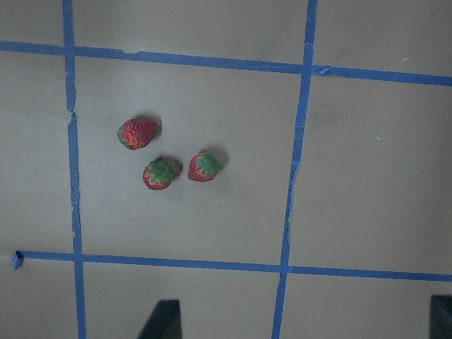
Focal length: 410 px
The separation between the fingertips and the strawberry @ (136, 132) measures three hundred four millimetres.
